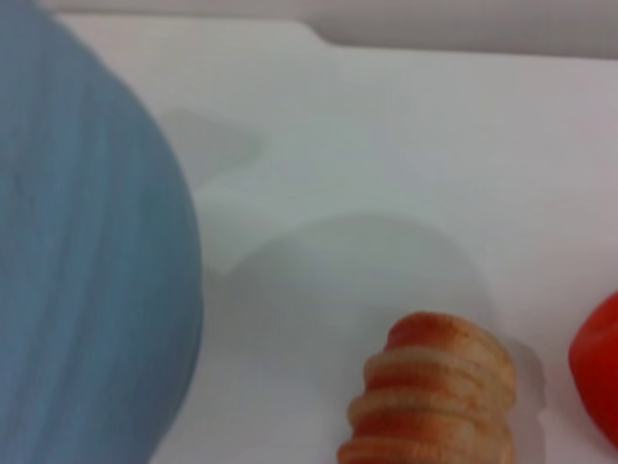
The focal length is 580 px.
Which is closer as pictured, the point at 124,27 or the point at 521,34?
the point at 521,34

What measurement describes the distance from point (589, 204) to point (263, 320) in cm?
15.8

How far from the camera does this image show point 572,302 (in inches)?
9.34

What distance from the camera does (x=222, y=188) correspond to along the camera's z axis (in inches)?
13.82

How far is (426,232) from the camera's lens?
0.923ft

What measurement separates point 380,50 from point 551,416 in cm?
24.9

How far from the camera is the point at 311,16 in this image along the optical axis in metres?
0.429

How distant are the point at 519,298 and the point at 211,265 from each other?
0.160 meters

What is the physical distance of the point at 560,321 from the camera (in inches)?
9.23

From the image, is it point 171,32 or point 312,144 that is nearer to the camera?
point 312,144

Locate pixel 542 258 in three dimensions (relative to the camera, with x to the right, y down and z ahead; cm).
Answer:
(9.7, 1.1, 25.3)

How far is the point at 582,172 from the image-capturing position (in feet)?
0.888

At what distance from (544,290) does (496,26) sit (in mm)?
195

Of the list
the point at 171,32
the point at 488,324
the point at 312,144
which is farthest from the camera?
the point at 171,32

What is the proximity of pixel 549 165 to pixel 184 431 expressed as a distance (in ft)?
0.685

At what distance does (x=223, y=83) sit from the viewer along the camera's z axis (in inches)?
16.37

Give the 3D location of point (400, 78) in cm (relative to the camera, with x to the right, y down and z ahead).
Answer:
(5.1, -9.3, 35.4)

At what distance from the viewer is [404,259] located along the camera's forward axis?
27.7 centimetres

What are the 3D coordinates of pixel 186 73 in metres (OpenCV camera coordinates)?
(-0.096, -0.119, 0.440)

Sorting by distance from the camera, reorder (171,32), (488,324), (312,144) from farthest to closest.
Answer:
(171,32), (312,144), (488,324)

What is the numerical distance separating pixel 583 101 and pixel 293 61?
0.192 meters

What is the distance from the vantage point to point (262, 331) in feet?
0.924
